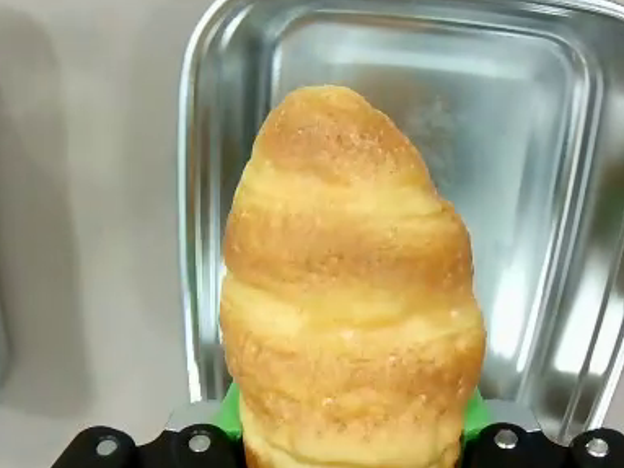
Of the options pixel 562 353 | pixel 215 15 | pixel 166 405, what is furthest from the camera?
pixel 166 405

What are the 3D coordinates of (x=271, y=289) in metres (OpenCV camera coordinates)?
(-0.007, 0.009, 0.097)

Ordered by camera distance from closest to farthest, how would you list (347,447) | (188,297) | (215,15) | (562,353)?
1. (347,447)
2. (215,15)
3. (188,297)
4. (562,353)

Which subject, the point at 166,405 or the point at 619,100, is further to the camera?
the point at 166,405

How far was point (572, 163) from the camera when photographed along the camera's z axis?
0.178m

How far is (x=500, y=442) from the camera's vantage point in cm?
10.2

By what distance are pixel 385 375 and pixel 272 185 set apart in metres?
0.036

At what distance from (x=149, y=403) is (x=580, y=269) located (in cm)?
18.9

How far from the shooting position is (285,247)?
0.309 feet

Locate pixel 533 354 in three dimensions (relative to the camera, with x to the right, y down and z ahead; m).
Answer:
(0.081, 0.046, 0.205)

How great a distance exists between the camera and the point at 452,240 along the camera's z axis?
0.317 ft

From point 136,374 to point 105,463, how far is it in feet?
0.514

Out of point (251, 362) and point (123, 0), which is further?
point (123, 0)

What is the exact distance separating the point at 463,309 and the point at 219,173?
0.085 metres

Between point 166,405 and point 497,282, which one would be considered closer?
point 497,282

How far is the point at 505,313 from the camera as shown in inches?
8.15

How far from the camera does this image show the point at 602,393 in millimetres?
160

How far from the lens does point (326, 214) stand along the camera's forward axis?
0.305 feet

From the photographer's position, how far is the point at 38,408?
267mm

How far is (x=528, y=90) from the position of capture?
17.5 cm

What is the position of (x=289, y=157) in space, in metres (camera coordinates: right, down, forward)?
(-0.004, -0.013, 0.097)

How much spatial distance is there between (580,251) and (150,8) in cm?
16.5
